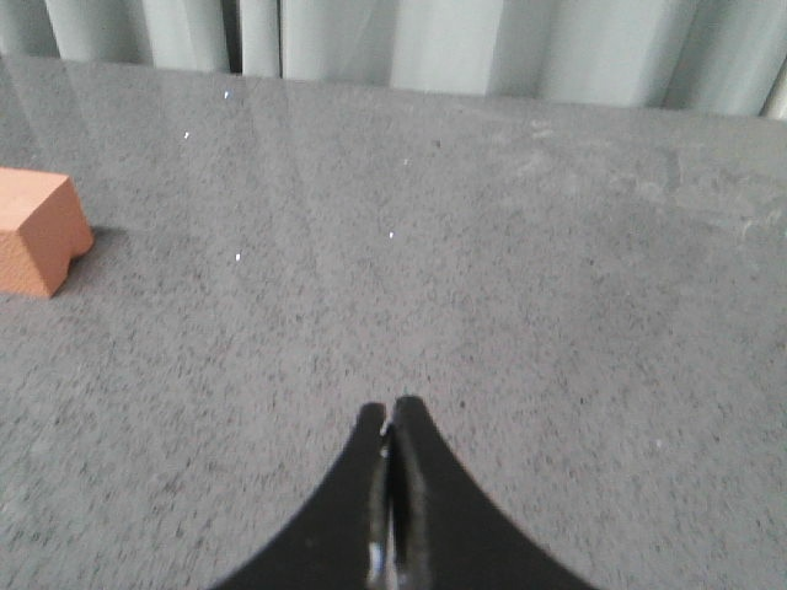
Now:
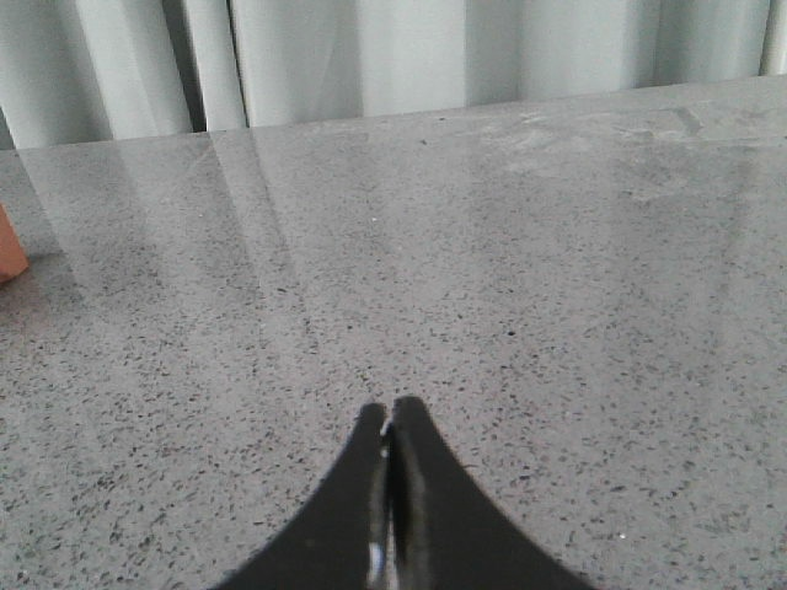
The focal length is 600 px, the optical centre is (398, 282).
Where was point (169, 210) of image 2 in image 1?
[207, 187]
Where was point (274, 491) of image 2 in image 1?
hidden
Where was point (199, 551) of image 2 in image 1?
hidden
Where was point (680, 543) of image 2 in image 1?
out of view
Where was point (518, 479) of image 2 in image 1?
hidden
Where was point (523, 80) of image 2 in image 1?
[543, 79]
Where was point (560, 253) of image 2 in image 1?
[518, 324]
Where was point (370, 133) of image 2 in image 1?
[393, 117]
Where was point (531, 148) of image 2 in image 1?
[529, 176]
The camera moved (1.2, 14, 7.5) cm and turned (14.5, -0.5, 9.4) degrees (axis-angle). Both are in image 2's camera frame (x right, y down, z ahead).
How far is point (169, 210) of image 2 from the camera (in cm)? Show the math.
Same point in image 1: (207, 187)
Lens distortion: small
Without the rotation = (207, 187) rotated by (-14.5, 0.5, -9.4) degrees = (213, 371)
Parallax in y = 371 - 210 = 161 px
Pixels from centre = 371 - 282 = 89 px
Depth = (focal length × move down - pixels from centre × move ahead) / parallax = (600 × 14 - 89 × 7.5) / 161 = (8400 - 667.5) / 161 = 7732.5 / 161 = 48.0 cm
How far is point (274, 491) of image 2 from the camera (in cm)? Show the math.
Same point in image 1: hidden, so can't triangulate
Depth ≈ 21.2 cm
